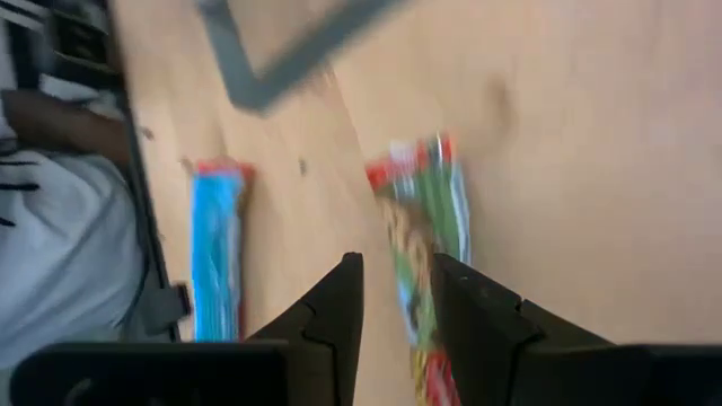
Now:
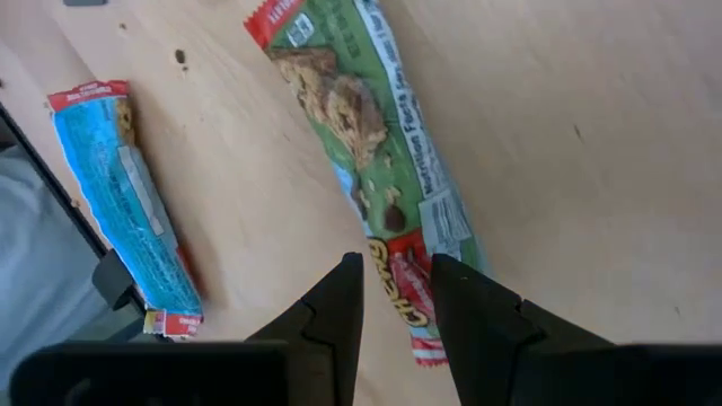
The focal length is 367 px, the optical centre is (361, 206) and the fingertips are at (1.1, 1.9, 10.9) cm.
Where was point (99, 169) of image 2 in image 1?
[209, 224]
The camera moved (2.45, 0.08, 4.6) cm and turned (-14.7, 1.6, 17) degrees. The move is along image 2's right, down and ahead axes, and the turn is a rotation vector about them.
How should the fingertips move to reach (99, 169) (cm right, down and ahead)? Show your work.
Same point in image 1: (209, 224)
Lens distortion: small
Without the rotation = (209, 224) rotated by (14.7, -1.6, -17) degrees = (194, 176)
Parallax in x = 194 - 99 = 95 px
Pixels from centre = 194 - 361 = -167 px
Depth = (focal length · move right - pixels from centre · move ahead) / parallax = (367 · 2.45 - (-167) · 4.6) / 95 = (899.15 - (-768.2)) / 95 = 1667.35 / 95 = 17.6 cm
Right of the camera = (x - centre x) · depth / focal length = (99 - 361) · 17.6 / 367 = -12.6 cm
Down from the camera = (y - centre y) · depth / focal length = (169 - 206) · 17.6 / 367 = -1.8 cm
From the fingertips = (right, down, depth) - fingertips = (-12.6, -1.8, 17.6) - (1.1, 1.9, 10.9) = (-13.7, -3.7, 6.7) cm
Between the fingers? no
